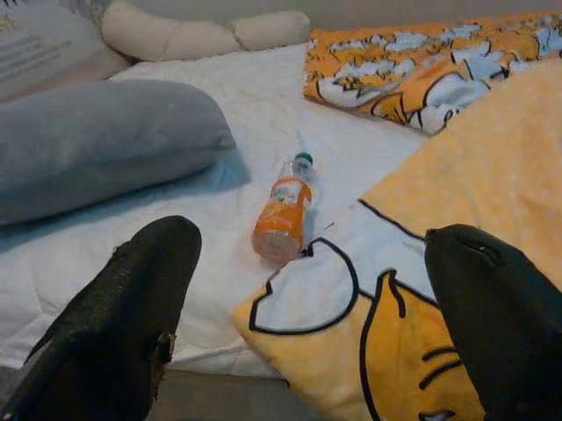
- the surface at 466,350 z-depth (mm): 84
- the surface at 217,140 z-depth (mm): 497
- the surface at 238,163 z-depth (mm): 606
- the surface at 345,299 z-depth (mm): 343
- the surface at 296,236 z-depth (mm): 378
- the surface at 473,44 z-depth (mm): 957
